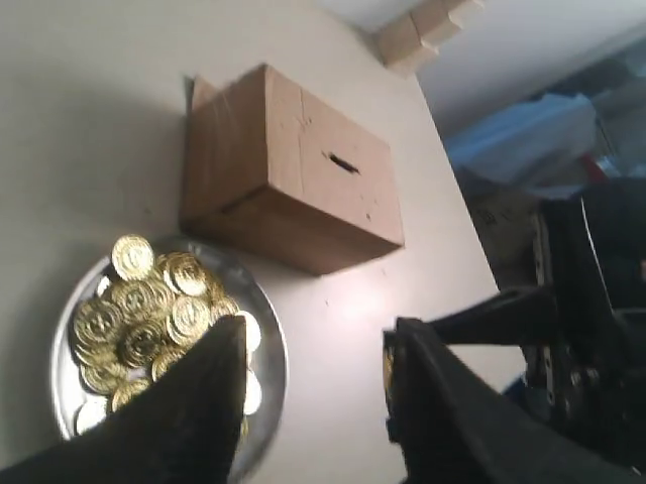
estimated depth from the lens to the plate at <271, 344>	44 centimeters
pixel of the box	<294, 162>
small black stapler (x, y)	small black stapler not found
